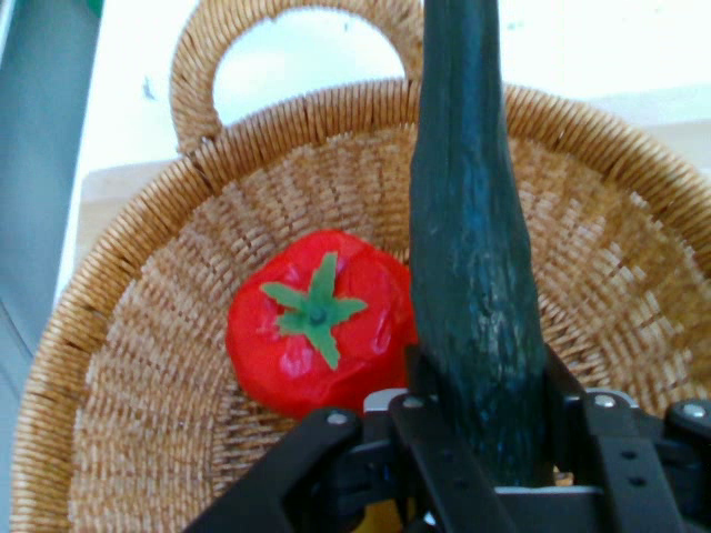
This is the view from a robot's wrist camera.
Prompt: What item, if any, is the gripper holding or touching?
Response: A dark green cucumber

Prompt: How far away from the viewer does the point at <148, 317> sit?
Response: 11.2 inches

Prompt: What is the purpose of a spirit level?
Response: A spirit level is used to check whether a surface is perfectly horizontal or vertical.

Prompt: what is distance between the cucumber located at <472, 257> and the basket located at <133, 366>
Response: 7.0 inches

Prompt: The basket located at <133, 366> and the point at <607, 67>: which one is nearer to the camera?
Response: the basket located at <133, 366>

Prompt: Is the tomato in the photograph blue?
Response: No, the tomato is red.

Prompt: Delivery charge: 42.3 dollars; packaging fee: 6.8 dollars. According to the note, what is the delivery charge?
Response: 42.3 dollars

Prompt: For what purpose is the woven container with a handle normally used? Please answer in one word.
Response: Carrying

